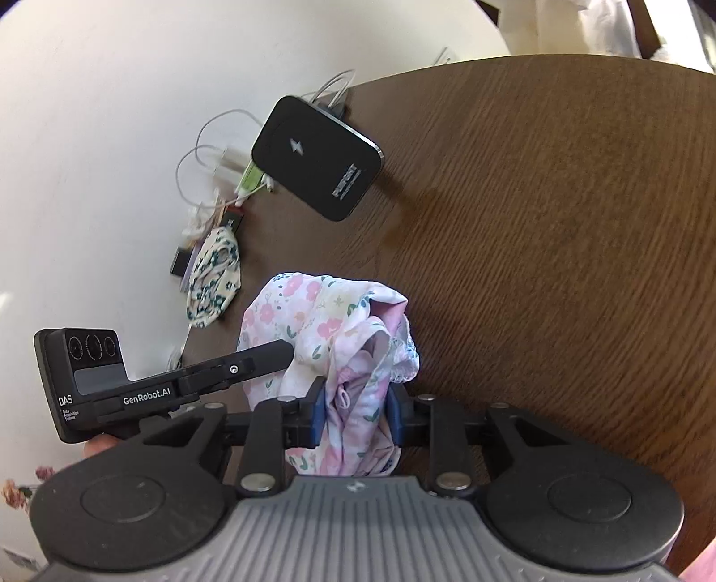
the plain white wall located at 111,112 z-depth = 18.0 in
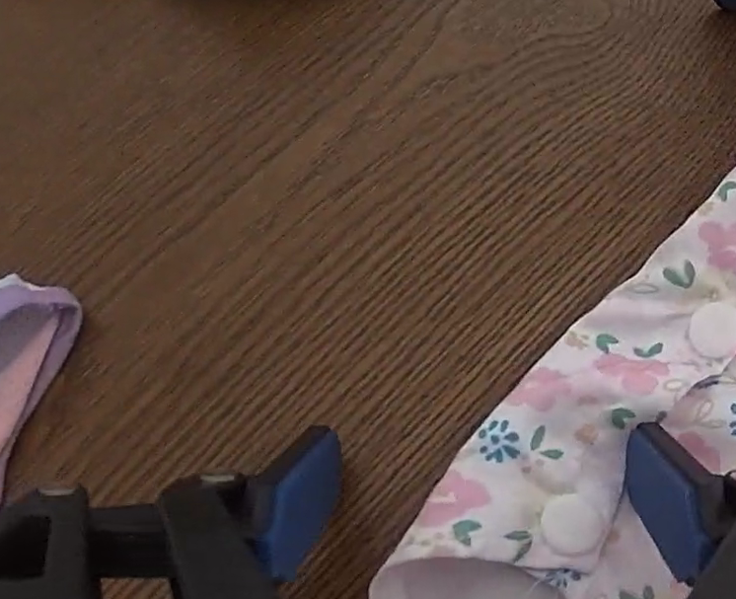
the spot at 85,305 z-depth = 8.2 in
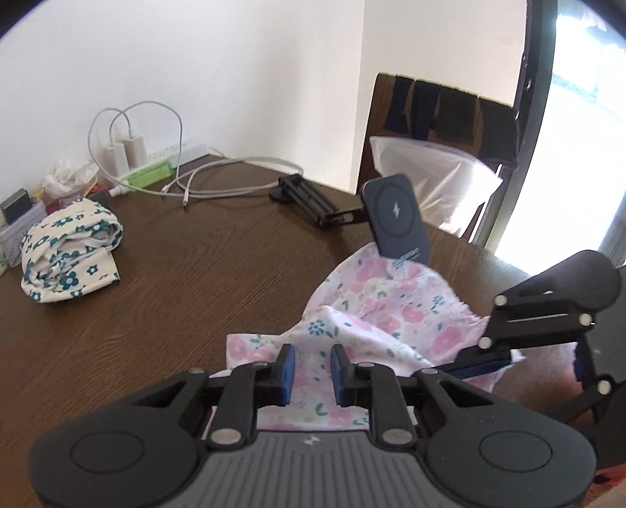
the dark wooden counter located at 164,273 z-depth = 10.9 in
